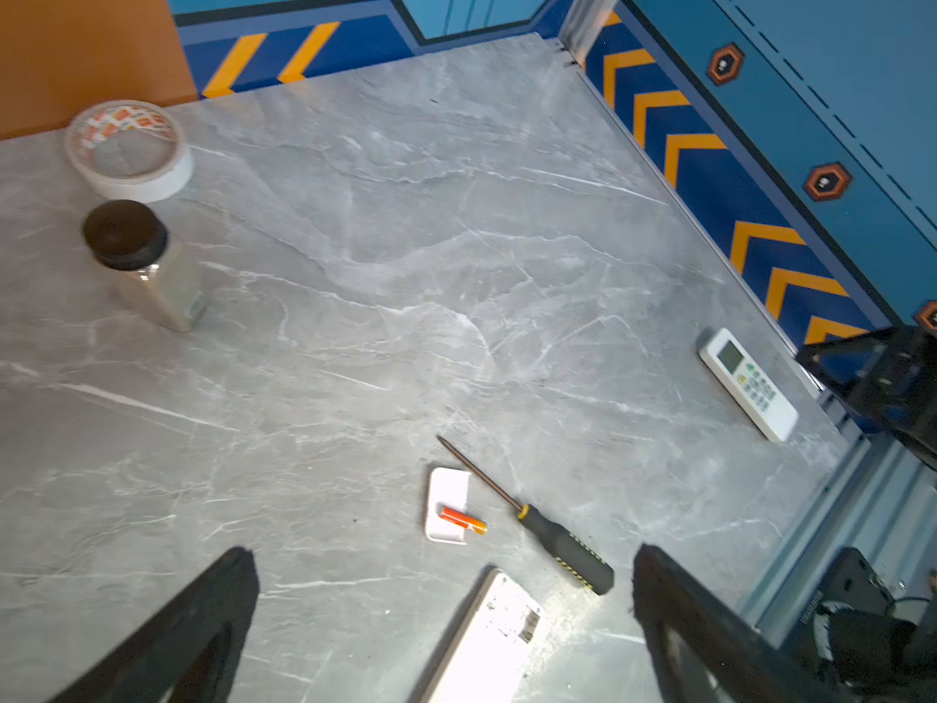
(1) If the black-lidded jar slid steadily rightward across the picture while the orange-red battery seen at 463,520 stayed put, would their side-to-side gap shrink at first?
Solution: yes
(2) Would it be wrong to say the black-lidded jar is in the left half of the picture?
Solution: no
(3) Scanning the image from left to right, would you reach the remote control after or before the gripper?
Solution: after
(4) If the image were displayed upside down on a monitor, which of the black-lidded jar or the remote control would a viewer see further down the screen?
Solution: the black-lidded jar
